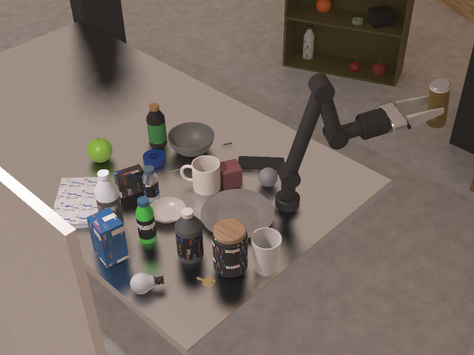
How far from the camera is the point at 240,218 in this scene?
1761mm

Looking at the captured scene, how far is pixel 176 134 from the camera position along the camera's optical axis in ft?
6.635

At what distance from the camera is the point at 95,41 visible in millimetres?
2584

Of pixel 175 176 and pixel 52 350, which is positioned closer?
pixel 52 350

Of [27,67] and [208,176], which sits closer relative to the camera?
[208,176]

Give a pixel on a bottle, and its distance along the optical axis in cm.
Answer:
(189, 237), 157.8 cm

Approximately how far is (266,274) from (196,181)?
14.76 inches

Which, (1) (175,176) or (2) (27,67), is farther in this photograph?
(2) (27,67)

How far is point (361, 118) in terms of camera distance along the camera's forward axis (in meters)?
1.640

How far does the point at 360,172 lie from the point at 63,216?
874mm

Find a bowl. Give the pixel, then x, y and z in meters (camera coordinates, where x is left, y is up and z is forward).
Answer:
(191, 138), at (0.146, 0.125, 2.041)

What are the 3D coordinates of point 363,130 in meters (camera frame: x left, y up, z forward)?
(-0.327, 0.122, 1.647)

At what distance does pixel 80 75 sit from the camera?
2381 millimetres

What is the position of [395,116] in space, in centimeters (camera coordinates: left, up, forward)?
(-41.1, 15.8, 164.7)

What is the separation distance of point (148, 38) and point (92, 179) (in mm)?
2313

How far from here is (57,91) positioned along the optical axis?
2294 millimetres

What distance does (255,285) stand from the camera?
5.179ft

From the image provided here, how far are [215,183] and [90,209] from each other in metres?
0.357

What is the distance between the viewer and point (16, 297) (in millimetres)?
1405
